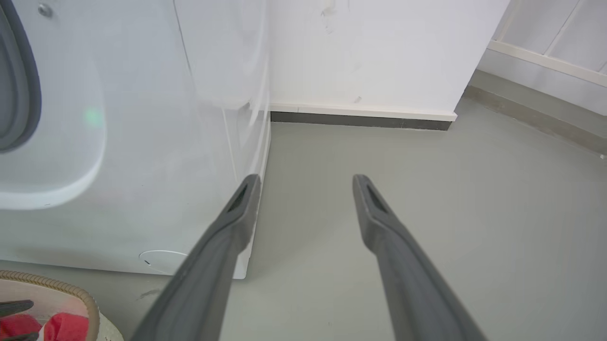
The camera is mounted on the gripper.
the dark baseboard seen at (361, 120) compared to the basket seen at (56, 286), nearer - The basket.
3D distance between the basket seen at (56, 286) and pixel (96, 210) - 136 millimetres.
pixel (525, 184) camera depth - 726 millimetres.
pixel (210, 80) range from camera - 209 millimetres.
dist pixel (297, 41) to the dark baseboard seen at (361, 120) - 363 millimetres.
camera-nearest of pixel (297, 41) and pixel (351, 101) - Pixel (297, 41).
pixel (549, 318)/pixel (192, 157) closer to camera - Pixel (192, 157).
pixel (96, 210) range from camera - 290 millimetres.
